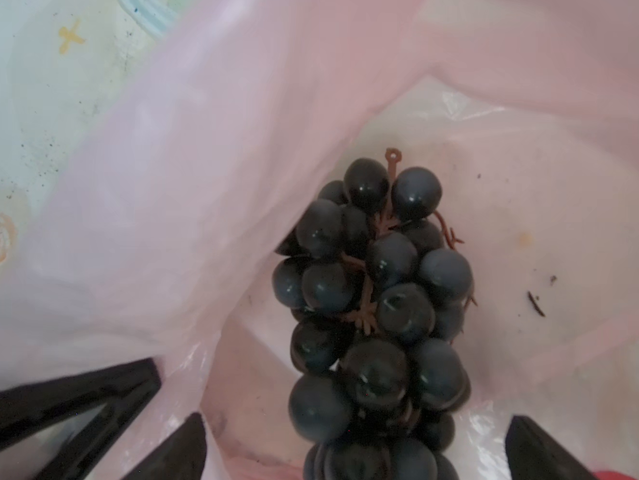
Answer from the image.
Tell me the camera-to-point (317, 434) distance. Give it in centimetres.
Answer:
10.0 cm
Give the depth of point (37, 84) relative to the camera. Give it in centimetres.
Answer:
24.0 cm
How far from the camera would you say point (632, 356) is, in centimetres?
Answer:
11.2 cm
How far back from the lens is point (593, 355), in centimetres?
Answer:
11.7 cm
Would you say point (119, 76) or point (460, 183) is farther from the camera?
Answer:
point (119, 76)
